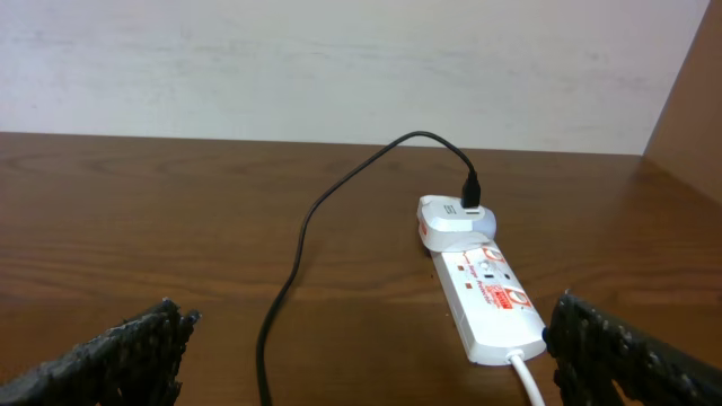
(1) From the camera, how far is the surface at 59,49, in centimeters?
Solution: 52.1 cm
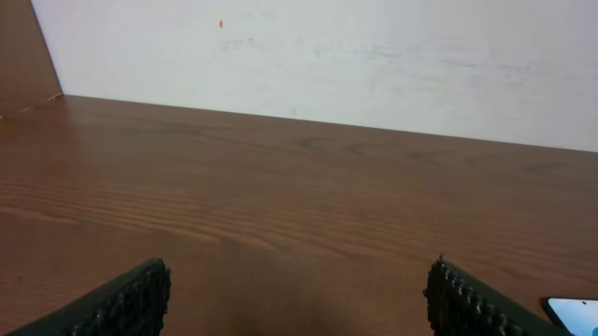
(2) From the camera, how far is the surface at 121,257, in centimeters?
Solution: 29.4 cm
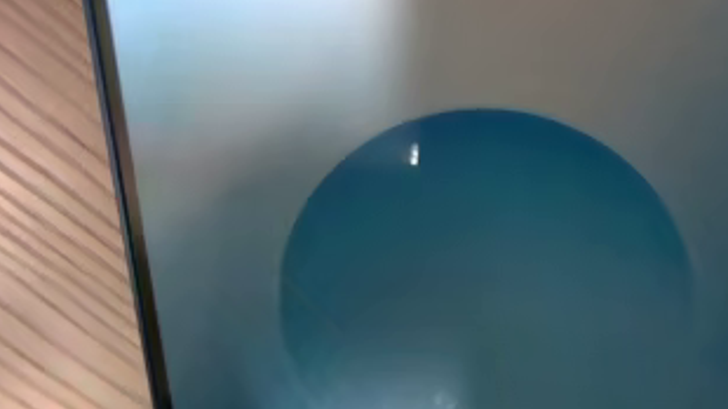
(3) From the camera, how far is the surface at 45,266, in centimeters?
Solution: 15.4 cm
